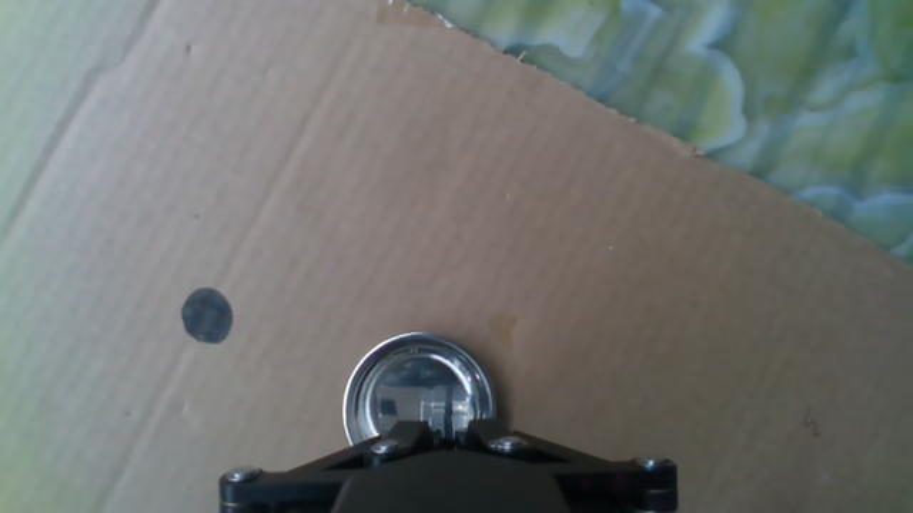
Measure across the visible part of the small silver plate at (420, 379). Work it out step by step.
Real size: about 5.9 cm
Edge pixels: (346, 391), (489, 382)
Apparent size = sqrt((489 - 346)^2 + (391 - 382)^2) = 143 px
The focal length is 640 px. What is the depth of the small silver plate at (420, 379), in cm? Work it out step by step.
Distance = focal length * real size / apparent size = 640 * 5.9 / 143 = 26.4 cm
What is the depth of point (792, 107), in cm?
29.4
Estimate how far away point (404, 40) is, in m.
0.281
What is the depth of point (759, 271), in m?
0.285
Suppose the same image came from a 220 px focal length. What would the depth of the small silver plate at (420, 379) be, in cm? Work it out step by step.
Distance = focal length * real size / apparent size = 220 * 5.9 / 143 = 9.1 cm
